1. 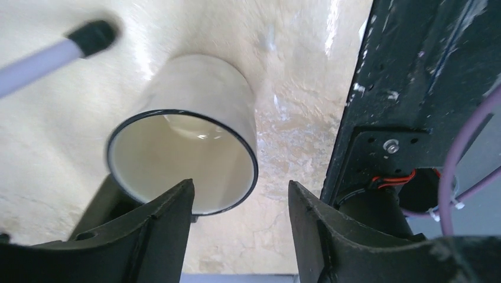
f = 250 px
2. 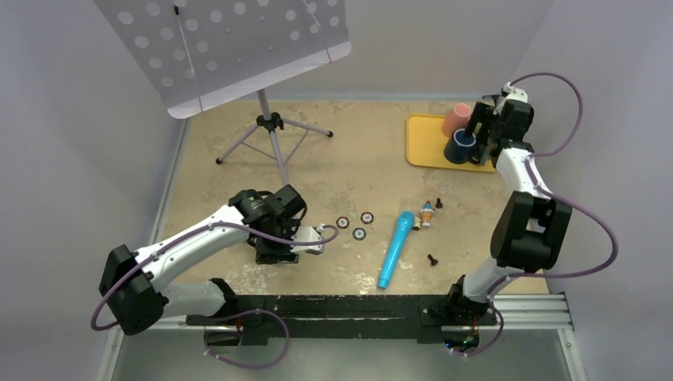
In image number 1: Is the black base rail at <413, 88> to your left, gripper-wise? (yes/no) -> No
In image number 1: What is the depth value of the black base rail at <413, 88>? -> 204 mm
